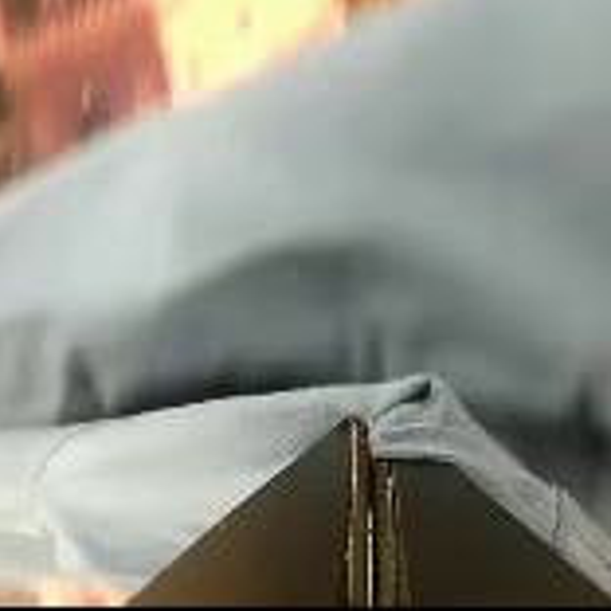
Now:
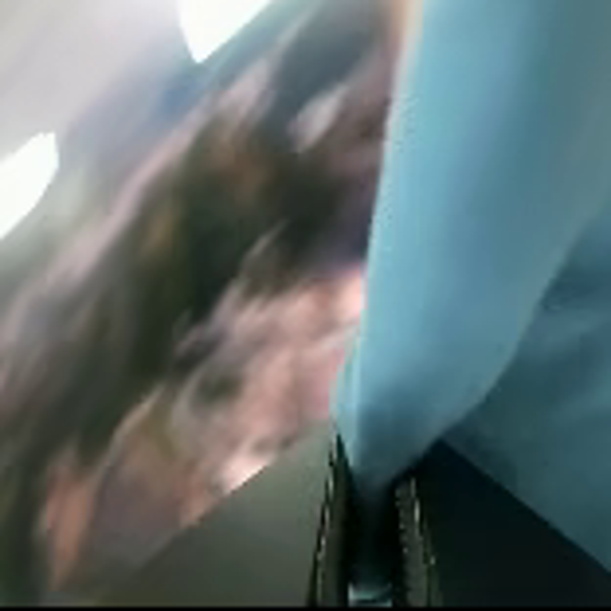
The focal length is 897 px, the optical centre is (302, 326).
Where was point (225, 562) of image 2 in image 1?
on the gripper
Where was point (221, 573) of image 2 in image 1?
on the gripper
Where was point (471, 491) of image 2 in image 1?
on the gripper
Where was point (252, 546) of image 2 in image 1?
on the gripper
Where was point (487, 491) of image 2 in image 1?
on the gripper
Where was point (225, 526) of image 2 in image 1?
on the gripper
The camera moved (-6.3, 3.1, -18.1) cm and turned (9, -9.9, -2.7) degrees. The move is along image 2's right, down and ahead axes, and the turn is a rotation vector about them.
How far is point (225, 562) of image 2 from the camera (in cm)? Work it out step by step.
Match in image 1: it moves with the camera, so can't triangulate
Depth by eye ≈ 11.4 cm
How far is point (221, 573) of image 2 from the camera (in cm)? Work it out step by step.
Match in image 1: it moves with the camera, so can't triangulate
Depth by eye ≈ 11.0 cm
